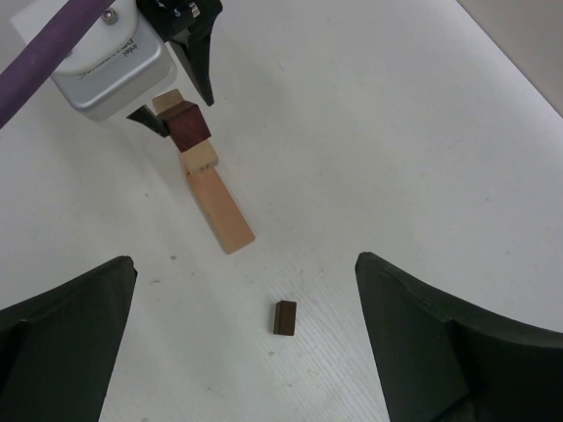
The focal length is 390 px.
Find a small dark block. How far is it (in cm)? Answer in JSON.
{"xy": [286, 308], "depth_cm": 35.0}
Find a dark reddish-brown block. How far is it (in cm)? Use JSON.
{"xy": [183, 119], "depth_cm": 30.6}
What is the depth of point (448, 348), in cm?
7.8
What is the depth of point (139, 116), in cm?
25.9
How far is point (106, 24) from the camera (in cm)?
13.2
